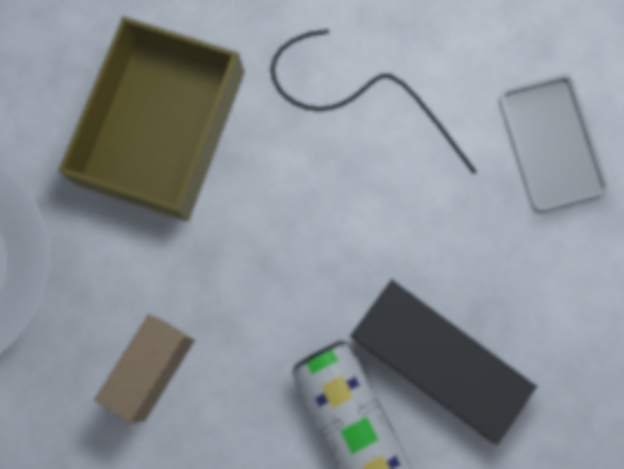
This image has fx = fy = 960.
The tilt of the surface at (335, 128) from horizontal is 0 degrees.
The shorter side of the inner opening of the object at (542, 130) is 62 mm.
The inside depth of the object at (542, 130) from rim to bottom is 13 mm.
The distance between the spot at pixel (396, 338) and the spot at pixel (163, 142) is 274 mm.
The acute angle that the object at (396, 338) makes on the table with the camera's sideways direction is 37 degrees.
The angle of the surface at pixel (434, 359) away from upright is 90 degrees.
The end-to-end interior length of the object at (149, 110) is 139 mm.
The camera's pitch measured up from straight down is 10 degrees.
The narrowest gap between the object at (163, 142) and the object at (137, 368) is 88 mm.
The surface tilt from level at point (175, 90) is 0 degrees.
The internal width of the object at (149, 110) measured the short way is 100 mm.
